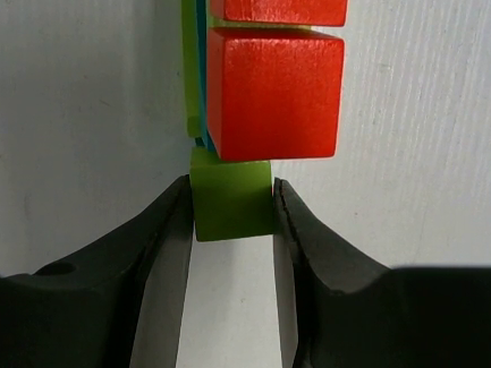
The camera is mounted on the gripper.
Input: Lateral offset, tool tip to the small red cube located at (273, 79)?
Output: right 1.0 cm
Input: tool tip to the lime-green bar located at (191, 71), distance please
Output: around 4.4 cm
